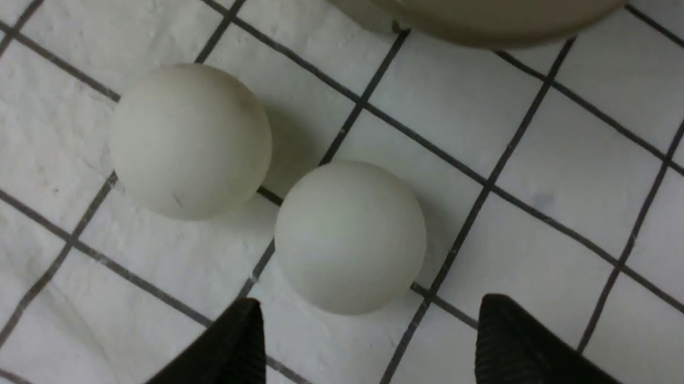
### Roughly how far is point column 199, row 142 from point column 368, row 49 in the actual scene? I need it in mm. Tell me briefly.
Roughly 70 millimetres in a straight line.

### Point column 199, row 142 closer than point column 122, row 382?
yes

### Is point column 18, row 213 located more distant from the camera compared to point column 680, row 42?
no

